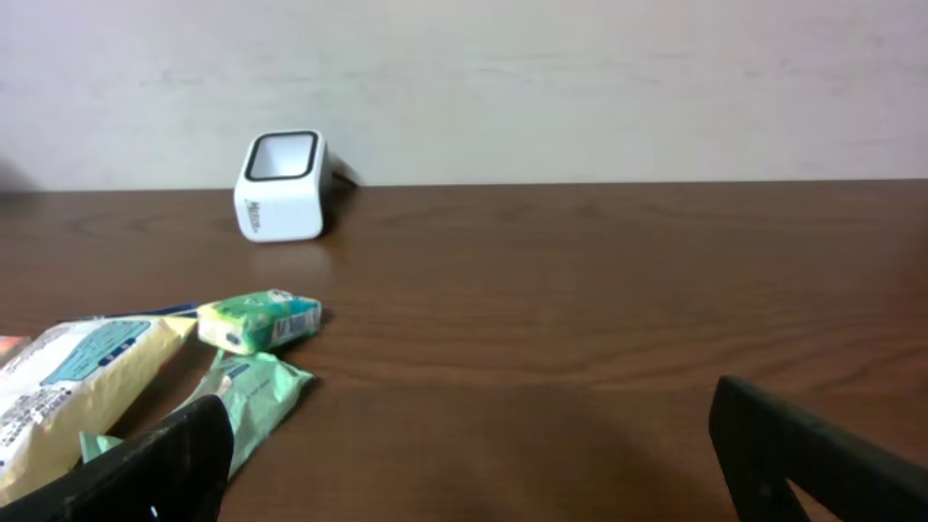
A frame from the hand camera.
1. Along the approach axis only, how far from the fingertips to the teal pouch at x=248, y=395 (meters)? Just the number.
0.148
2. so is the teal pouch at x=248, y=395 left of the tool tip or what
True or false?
True.
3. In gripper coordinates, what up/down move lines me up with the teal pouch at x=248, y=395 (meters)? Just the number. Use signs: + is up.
-0.119
